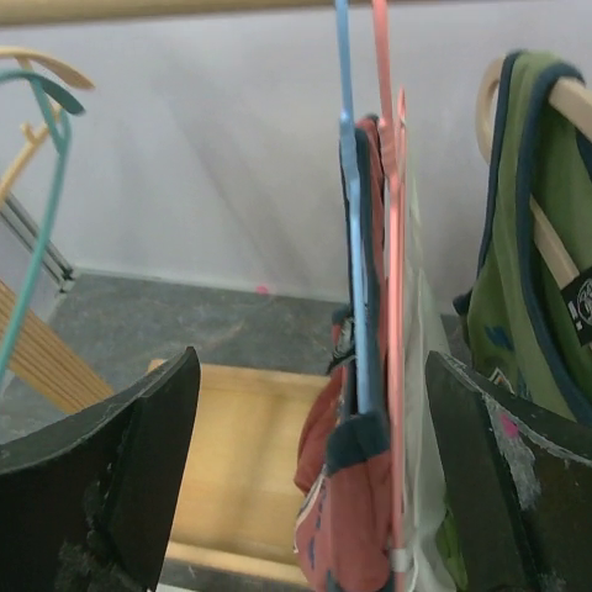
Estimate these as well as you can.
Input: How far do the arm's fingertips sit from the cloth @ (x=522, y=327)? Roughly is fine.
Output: approx 24 cm
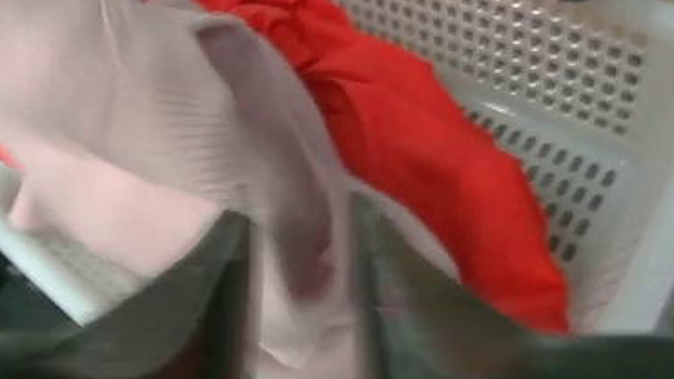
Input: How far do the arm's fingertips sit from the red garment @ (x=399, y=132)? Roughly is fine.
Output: approx 24 cm
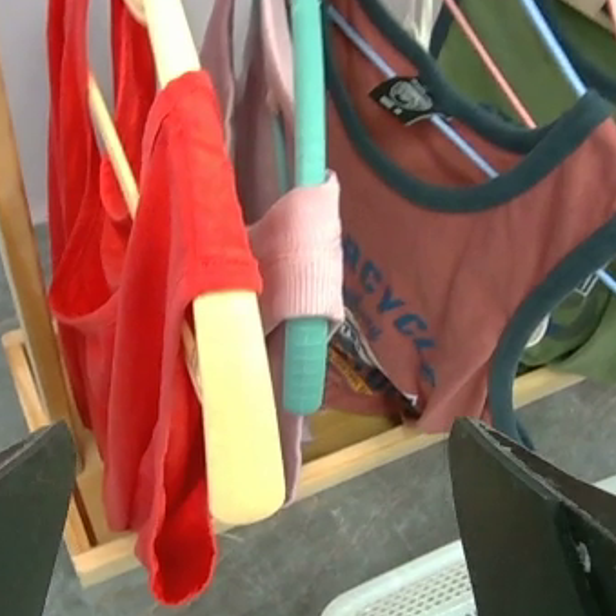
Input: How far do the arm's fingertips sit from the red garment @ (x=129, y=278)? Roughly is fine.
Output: approx 14 cm
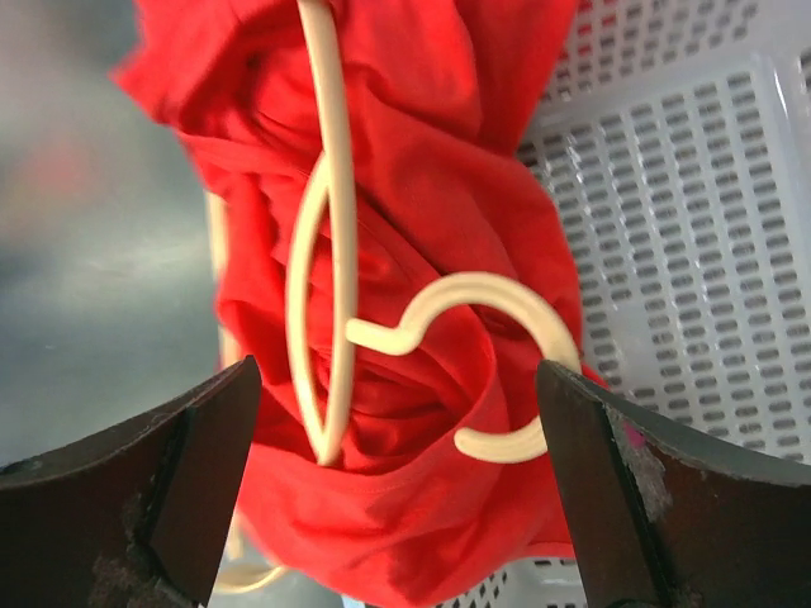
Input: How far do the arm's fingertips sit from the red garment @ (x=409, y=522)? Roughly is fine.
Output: approx 10 cm
